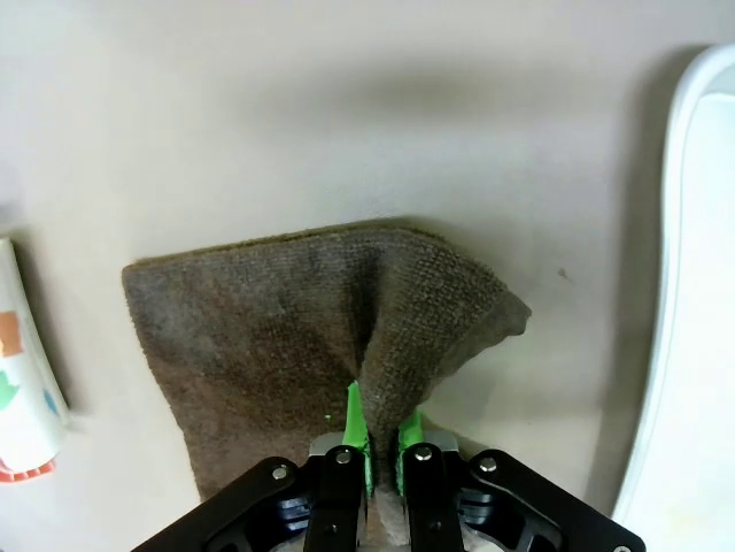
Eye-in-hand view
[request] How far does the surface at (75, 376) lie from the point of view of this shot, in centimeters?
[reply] 18.4
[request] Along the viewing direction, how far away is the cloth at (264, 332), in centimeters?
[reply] 15.0
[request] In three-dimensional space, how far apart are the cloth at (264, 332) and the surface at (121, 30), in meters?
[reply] 0.138
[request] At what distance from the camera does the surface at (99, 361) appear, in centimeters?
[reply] 17.6
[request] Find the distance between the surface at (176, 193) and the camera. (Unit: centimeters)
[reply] 14.6
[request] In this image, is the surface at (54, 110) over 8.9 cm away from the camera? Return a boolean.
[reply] true
